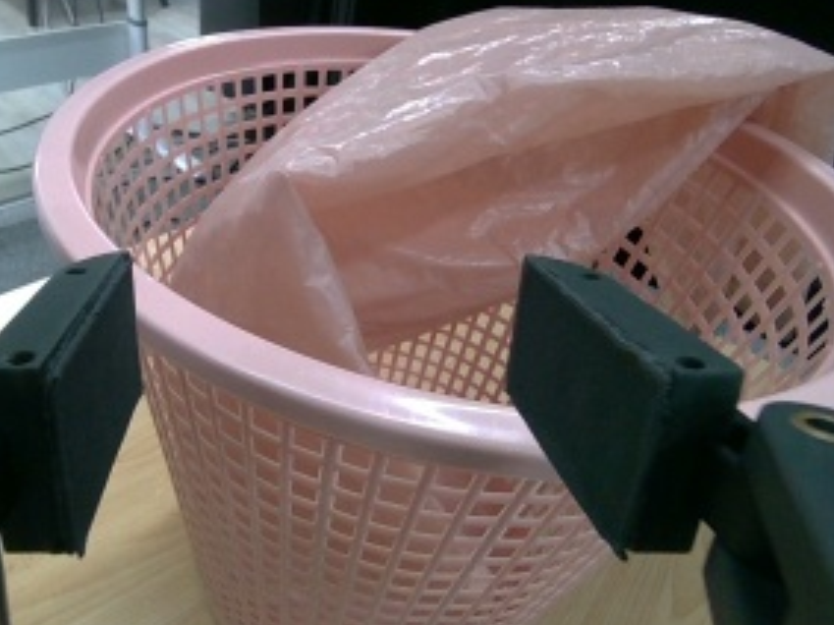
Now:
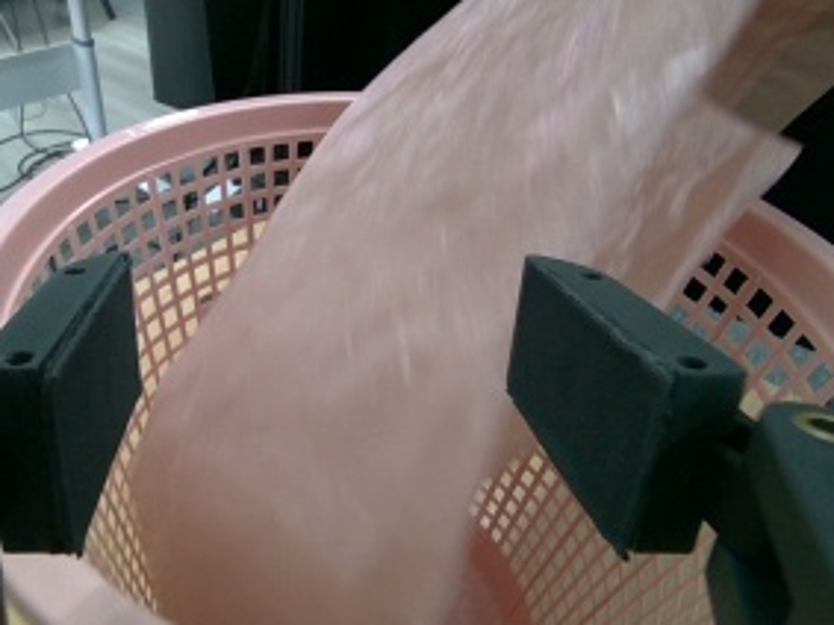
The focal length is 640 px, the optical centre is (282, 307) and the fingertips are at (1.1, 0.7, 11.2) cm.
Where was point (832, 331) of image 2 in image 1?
[827, 243]
